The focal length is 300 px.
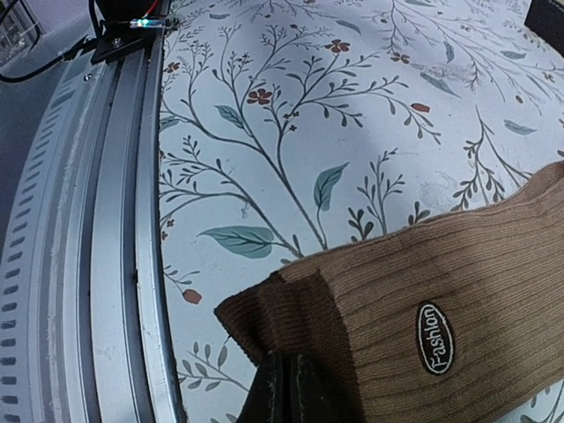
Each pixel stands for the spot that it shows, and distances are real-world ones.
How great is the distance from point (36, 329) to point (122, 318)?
0.199 ft

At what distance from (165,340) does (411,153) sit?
0.142 m

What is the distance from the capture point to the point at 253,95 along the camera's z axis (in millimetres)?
175

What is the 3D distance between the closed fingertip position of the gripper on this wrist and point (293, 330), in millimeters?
13

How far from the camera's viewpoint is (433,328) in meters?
0.089

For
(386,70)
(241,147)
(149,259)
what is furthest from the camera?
(386,70)

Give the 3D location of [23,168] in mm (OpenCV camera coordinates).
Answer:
(-210, -33, 177)

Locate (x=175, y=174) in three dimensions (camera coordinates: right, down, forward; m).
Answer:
(-0.057, -0.019, 0.151)

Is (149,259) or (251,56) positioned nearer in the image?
(149,259)

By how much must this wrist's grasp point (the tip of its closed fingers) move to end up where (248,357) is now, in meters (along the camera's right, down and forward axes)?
(-0.015, 0.002, 0.008)

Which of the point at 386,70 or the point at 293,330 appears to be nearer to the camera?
the point at 293,330

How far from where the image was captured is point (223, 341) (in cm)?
10.7

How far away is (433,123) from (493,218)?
0.066 metres

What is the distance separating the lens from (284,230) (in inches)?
5.02

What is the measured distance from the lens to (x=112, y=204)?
5.79 inches

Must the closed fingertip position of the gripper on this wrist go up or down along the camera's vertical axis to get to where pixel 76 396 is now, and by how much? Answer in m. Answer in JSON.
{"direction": "down", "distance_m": 0.033}

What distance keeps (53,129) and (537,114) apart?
0.368 meters

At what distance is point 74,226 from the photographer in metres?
0.142

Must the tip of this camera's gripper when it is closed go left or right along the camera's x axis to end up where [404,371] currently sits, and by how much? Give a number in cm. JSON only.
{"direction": "right", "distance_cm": 3.9}

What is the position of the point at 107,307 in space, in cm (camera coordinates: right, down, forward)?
(-8.2, 4.6, 11.8)

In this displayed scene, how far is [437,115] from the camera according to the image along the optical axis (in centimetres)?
15.1

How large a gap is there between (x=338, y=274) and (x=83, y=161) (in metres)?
0.174

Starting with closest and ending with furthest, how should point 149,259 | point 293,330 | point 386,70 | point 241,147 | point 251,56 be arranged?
point 293,330
point 149,259
point 241,147
point 386,70
point 251,56

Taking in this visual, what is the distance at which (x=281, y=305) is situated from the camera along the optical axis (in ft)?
0.326

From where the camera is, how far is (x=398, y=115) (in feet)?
0.504

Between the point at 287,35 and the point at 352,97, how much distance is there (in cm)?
9.3

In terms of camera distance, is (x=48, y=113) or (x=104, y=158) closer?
(x=104, y=158)
